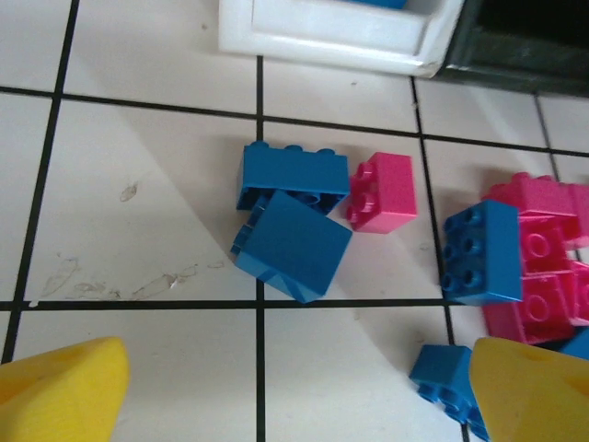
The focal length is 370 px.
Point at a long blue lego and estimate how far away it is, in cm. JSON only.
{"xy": [481, 250], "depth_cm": 17.4}
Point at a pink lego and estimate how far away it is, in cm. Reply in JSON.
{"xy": [383, 203], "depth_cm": 16.6}
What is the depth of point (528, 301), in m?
0.181
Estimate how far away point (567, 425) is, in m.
0.062
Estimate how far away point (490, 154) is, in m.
0.232
